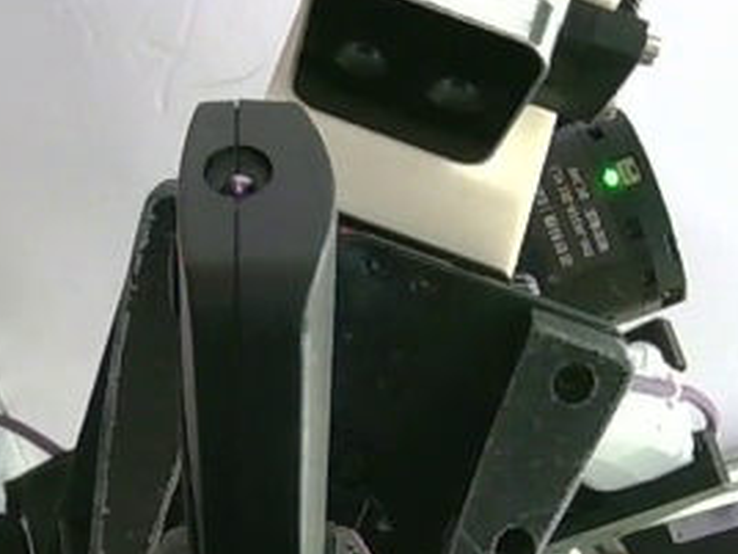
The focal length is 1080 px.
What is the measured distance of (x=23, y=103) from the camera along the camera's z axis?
726mm

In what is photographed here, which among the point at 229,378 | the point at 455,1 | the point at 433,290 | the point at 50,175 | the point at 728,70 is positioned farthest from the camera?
the point at 728,70

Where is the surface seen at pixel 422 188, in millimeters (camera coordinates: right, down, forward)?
(10, -17, 221)

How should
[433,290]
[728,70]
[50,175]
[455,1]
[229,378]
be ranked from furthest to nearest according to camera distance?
[728,70], [50,175], [433,290], [455,1], [229,378]

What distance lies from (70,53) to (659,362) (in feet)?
1.392

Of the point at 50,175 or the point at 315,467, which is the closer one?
the point at 315,467

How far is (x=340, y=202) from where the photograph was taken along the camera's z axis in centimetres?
22.0

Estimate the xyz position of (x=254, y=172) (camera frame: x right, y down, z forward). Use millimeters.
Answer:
(-10, -9, 93)

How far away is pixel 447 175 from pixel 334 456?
6.0 centimetres

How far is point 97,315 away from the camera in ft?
2.564

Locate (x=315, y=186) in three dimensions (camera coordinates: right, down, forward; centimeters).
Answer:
(-0.5, -0.7, 9.1)

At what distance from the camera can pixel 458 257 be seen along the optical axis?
222 mm

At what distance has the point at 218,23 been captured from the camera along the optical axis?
0.740 m

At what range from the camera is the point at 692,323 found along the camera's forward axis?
2.818 ft

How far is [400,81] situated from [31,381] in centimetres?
64.7

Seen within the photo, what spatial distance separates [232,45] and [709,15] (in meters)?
0.329

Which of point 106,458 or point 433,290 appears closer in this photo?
point 106,458

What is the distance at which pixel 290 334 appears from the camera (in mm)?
85

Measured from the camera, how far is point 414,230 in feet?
0.727

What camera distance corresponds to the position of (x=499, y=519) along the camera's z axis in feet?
0.644

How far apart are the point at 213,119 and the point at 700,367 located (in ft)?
2.713

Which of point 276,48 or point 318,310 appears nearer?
point 318,310

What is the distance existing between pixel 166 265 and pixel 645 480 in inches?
17.01
